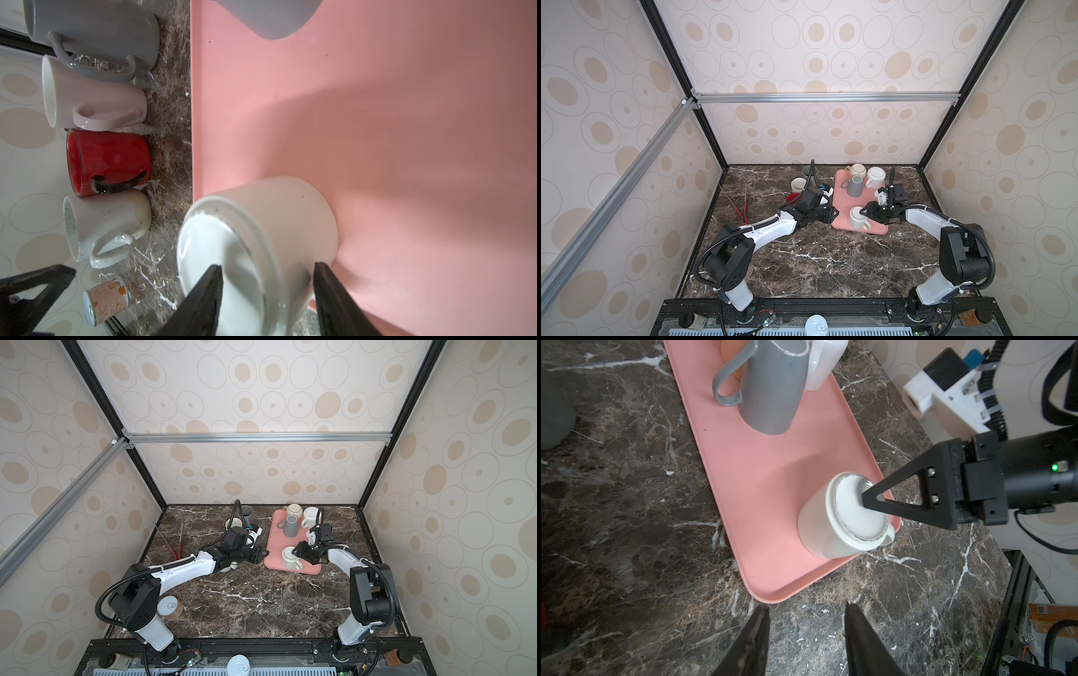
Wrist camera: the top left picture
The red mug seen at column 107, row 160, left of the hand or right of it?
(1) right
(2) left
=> (2) left
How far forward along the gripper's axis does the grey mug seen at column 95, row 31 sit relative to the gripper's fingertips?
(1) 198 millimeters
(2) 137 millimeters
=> (1) 198 millimeters
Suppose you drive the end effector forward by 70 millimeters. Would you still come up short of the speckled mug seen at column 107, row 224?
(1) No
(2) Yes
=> (2) Yes
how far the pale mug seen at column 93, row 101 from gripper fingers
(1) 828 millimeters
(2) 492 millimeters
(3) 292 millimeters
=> (3) 292 millimeters
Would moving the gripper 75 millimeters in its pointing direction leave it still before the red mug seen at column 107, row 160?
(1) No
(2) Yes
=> (2) Yes
